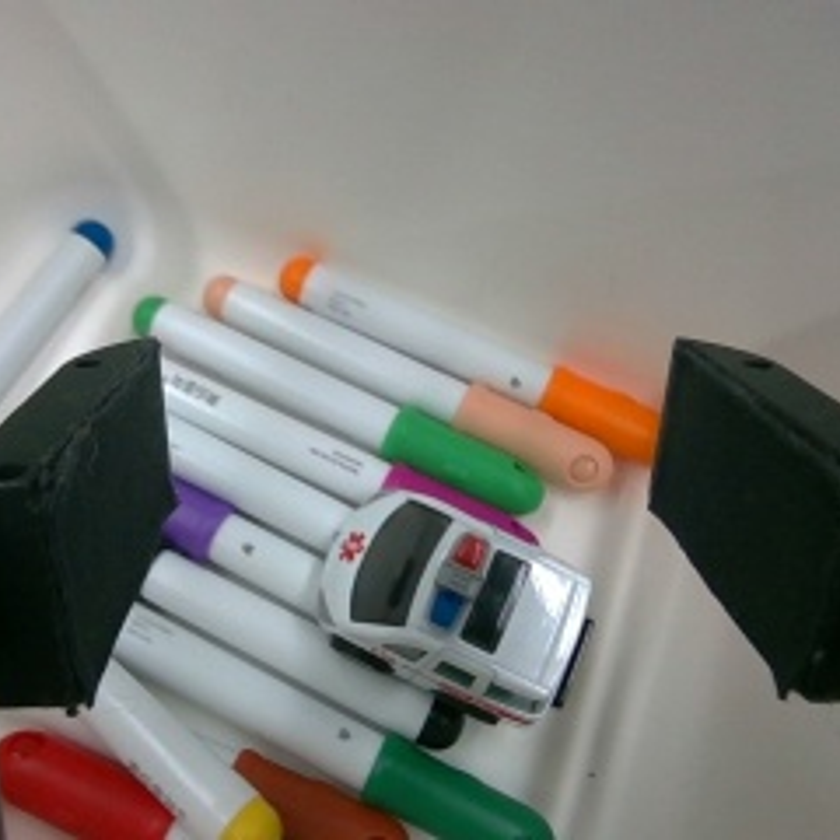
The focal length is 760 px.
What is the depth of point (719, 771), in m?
0.17
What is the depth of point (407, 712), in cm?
18.9
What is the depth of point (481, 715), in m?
0.20
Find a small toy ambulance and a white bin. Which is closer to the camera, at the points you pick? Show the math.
Small toy ambulance: pixel (449, 603), depth ≈ 17.8 cm
White bin: pixel (796, 180), depth ≈ 14.4 cm
Comparison: 14.4 < 17.8
Answer: white bin
